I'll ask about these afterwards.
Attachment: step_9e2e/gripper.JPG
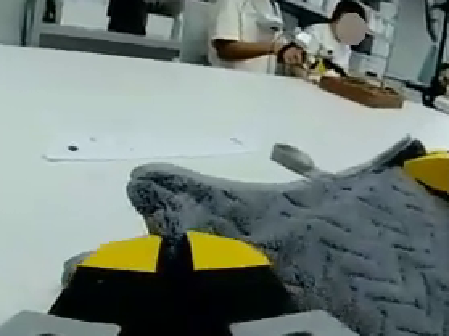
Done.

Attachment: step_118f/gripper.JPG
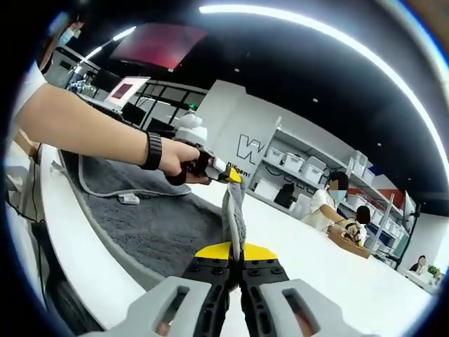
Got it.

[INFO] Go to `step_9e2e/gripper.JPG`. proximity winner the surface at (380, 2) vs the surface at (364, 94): The surface at (364, 94).
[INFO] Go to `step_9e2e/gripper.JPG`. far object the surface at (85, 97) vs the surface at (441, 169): The surface at (85, 97).
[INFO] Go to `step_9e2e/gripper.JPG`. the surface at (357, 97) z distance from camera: 1.134 m.
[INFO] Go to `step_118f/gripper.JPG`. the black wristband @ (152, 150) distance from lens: 0.194 m.
